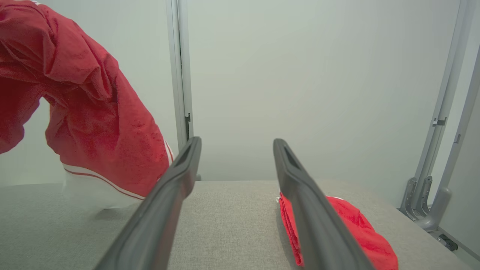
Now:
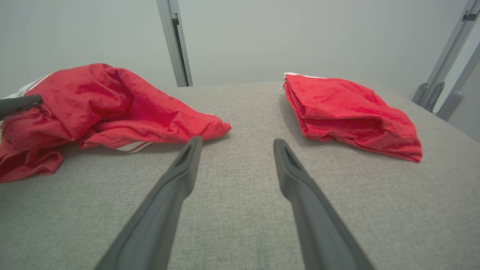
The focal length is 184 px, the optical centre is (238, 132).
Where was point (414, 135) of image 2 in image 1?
[396, 268]
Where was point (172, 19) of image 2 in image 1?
[185, 117]
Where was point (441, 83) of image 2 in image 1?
[429, 177]
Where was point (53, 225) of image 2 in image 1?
out of view
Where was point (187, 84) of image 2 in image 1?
hidden
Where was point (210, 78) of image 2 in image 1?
[212, 166]
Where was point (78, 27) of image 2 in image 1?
hidden
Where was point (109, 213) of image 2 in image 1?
out of view
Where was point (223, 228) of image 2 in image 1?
out of view
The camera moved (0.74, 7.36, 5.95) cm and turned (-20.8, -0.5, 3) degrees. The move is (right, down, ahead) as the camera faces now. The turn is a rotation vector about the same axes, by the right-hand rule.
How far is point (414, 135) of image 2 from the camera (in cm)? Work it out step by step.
Match in image 1: (396, 268)
Lens distortion: too large to triangulate
Estimated depth ~ 20.8 cm
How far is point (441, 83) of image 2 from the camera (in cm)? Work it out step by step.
Match in image 1: (429, 177)
Lens distortion: too large to triangulate
Estimated depth ~ 72.4 cm
